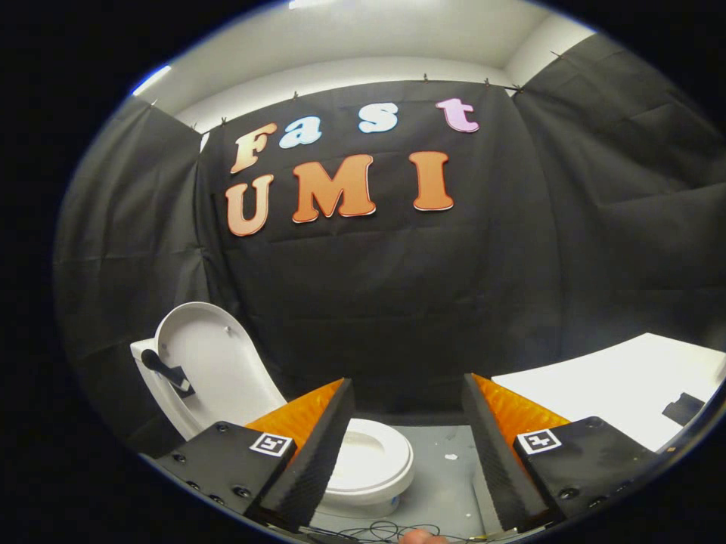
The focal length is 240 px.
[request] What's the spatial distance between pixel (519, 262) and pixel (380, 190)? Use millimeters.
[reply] Somewhere around 769 mm.
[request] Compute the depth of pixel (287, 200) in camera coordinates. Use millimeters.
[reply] Roughly 1221 mm from the viewpoint.
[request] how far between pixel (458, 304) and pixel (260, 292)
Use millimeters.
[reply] 1082 mm
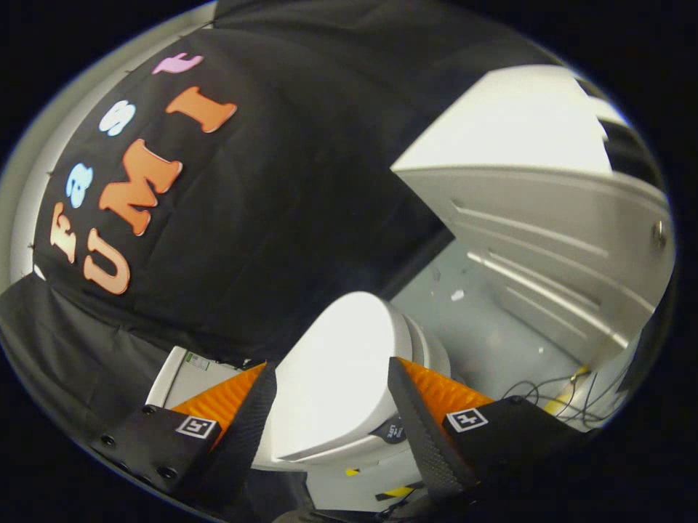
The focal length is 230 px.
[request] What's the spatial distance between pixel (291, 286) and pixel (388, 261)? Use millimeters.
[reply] Somewhere around 570 mm.
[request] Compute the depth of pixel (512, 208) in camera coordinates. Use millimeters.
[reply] Roughly 226 mm from the viewpoint.
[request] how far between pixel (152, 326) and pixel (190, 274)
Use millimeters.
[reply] 562 mm
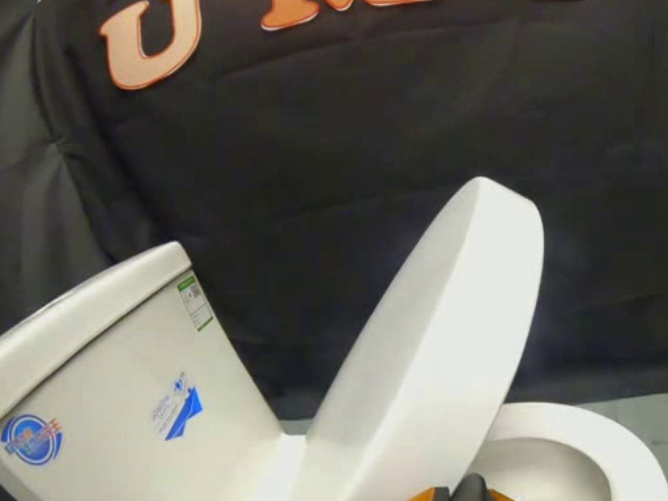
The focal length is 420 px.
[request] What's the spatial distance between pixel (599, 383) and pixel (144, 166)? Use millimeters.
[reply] Somewhere around 1635 mm.
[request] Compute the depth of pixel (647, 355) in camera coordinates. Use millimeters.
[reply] Roughly 1004 mm from the viewpoint.
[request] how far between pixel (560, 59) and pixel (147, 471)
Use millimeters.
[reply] 1151 mm
